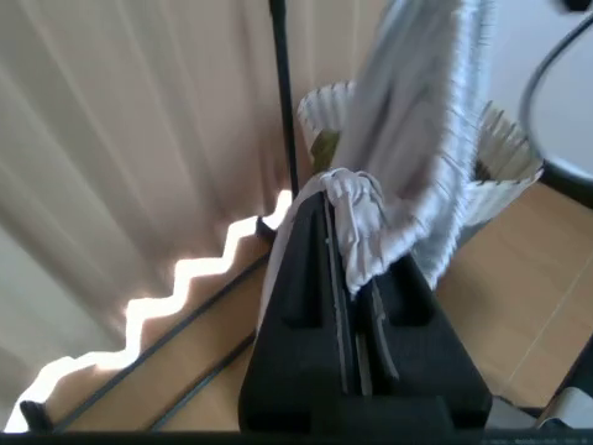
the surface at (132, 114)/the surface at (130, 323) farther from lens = surface at (130, 323)
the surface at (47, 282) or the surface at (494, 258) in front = surface at (47, 282)
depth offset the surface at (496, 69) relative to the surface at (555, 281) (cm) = 21.9
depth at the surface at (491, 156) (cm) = 93.8
